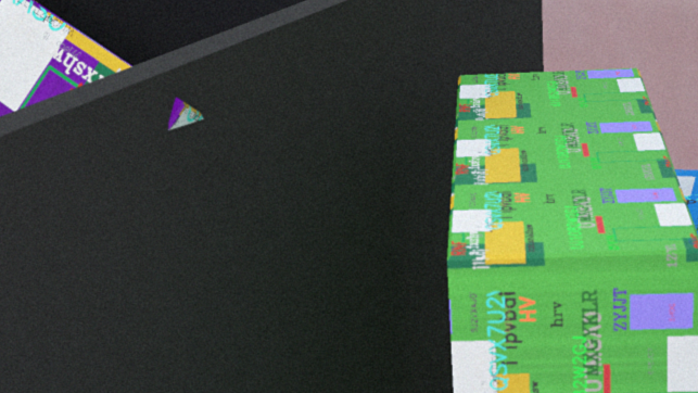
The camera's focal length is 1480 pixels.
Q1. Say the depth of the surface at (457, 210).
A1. 35.6 cm

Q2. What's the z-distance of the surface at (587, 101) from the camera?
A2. 43.2 cm

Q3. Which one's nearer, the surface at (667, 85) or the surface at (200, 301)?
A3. the surface at (200, 301)

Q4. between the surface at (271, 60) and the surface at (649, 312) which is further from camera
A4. the surface at (271, 60)

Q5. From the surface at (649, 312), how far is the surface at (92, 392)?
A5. 14.0 cm

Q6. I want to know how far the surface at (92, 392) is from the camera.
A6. 37.3 cm

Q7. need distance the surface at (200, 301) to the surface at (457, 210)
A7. 8.6 cm

